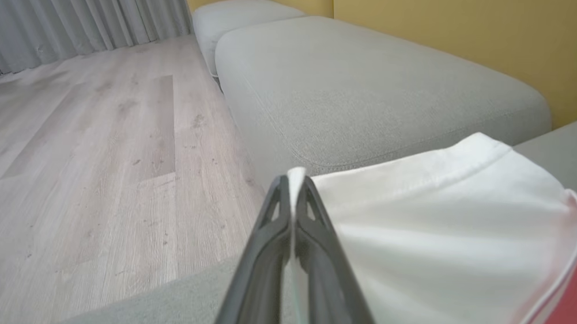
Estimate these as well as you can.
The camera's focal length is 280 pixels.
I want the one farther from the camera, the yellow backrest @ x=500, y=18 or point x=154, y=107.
point x=154, y=107
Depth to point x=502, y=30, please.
64.1 cm
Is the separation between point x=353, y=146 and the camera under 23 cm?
no
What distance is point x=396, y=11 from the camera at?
96.3 cm
